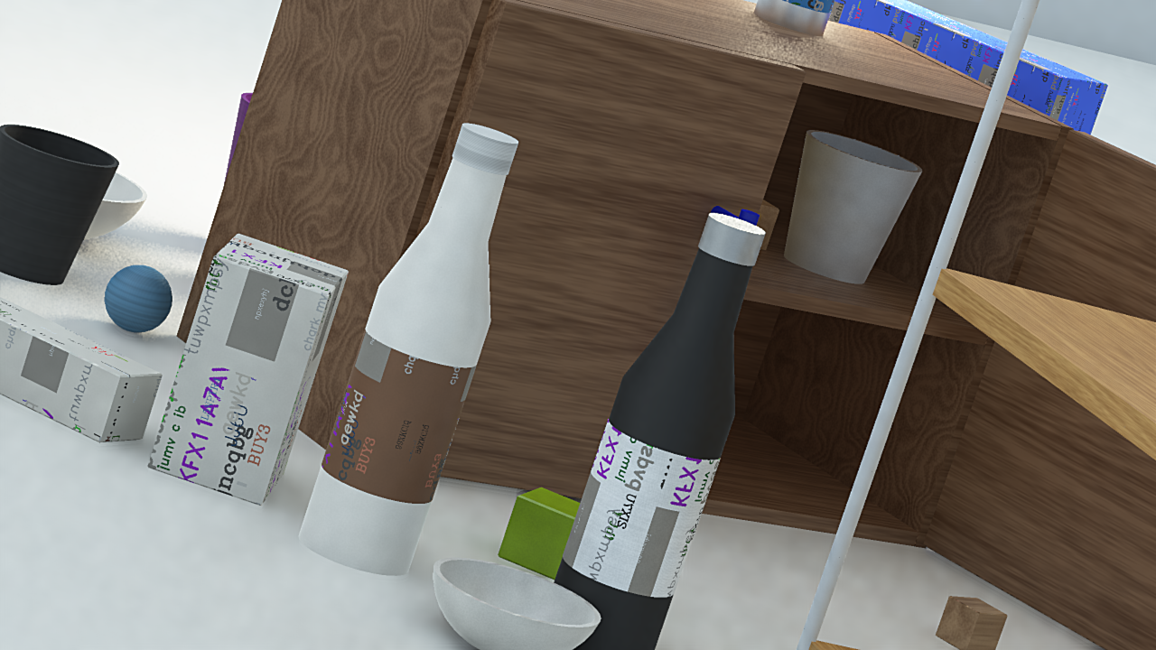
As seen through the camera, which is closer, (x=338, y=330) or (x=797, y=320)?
(x=338, y=330)

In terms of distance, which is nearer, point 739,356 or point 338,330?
point 338,330

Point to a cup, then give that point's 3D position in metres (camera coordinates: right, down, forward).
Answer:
(845, 205), at (0.162, -0.072, 2.698)

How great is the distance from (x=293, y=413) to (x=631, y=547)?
0.213m

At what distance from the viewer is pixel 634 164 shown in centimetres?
251.3

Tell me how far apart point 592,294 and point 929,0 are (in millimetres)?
3246

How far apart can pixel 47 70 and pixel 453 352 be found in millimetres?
1151

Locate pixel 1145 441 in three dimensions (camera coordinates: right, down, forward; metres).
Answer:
(0.267, 0.055, 2.105)

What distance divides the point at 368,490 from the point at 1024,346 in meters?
0.340

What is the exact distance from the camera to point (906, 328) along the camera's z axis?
105.43 inches

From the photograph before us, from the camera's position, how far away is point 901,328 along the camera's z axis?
267.6 centimetres

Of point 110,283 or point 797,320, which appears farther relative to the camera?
point 797,320

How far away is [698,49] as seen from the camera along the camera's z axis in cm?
250.9

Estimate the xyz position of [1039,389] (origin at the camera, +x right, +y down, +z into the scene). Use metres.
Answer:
(0.278, 0.039, 2.686)

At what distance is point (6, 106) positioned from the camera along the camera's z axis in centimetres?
316.4

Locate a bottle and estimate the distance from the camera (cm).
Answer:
(661,450), 223.5 cm

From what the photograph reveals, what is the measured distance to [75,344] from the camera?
7.829 feet

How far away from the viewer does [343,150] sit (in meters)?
2.532

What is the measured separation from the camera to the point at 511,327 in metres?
2.507
